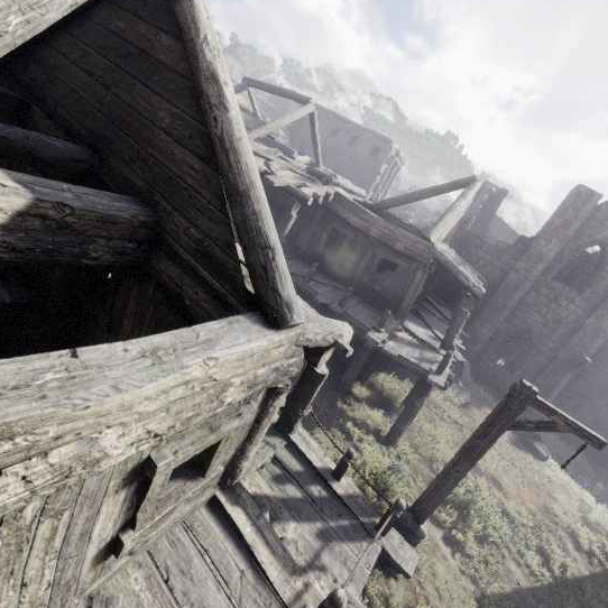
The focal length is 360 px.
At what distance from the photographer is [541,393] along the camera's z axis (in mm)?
21633

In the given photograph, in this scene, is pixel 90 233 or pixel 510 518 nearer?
pixel 90 233

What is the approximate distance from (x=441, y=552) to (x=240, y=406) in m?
8.51

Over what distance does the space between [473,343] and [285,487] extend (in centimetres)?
1960

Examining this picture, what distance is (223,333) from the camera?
3275 millimetres

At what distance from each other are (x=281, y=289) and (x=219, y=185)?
5.02ft

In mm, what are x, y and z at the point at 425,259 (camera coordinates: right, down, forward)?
(4416, -1636, 13046)

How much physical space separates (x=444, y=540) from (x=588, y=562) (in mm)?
5698

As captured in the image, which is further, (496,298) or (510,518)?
(496,298)

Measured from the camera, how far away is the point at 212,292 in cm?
446

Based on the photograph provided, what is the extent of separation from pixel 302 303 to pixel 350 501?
375 centimetres

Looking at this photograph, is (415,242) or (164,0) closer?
(164,0)

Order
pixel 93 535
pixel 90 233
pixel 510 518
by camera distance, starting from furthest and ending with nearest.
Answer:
pixel 510 518, pixel 90 233, pixel 93 535

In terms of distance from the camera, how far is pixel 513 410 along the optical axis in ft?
21.3

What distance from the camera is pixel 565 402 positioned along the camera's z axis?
21493 mm

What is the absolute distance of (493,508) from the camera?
1098 cm

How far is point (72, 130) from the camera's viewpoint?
18.7ft

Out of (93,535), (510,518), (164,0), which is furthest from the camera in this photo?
(510,518)

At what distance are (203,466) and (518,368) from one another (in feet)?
75.3

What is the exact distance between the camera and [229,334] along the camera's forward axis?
10.8ft

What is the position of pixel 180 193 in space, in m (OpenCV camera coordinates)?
(-1.59, -1.42, 4.53)

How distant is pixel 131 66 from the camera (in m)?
4.91

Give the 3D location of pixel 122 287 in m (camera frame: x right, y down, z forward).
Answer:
(-2.86, -0.27, 5.62)
